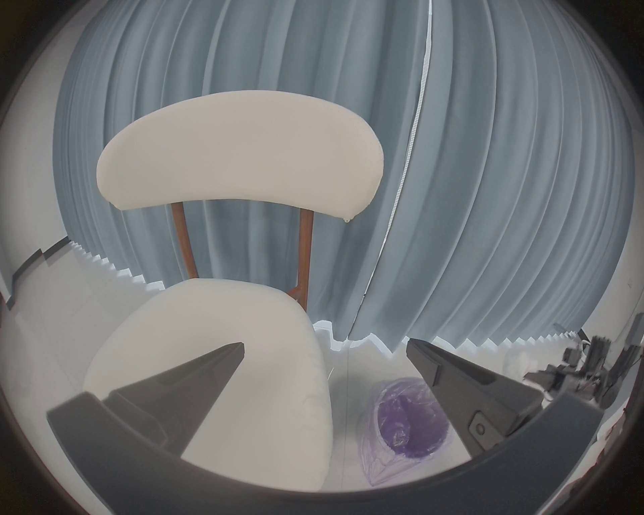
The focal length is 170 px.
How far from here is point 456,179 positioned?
1.274ft

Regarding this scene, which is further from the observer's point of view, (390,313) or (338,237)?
(390,313)

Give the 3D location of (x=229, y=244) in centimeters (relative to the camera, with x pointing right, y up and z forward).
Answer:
(-34.0, 4.6, 59.8)

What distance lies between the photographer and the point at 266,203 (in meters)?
0.475

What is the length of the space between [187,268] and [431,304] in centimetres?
87.9

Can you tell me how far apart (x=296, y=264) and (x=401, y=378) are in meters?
0.472

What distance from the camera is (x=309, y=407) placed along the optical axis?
177 mm

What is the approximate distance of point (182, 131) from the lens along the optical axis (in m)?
0.195

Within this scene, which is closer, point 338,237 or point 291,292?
point 291,292

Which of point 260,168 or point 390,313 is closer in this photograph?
point 260,168

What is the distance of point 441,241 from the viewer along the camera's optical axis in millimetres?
463

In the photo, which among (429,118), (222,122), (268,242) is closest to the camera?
(222,122)

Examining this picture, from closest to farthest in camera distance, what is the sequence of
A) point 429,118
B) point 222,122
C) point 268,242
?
1. point 222,122
2. point 429,118
3. point 268,242

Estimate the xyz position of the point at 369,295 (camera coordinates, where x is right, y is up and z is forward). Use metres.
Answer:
(0.167, -0.135, 0.587)

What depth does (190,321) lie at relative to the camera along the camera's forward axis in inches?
9.95

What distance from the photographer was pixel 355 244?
56.4 centimetres

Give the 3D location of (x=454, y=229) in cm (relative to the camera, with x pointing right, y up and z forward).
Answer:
(37.9, 7.9, 41.7)

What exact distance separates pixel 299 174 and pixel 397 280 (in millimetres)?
541

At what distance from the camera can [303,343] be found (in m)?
0.265

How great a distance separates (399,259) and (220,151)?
0.546 m

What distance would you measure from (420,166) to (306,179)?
324 mm

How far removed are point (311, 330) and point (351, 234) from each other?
1.164 ft

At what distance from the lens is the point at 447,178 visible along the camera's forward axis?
0.413 meters
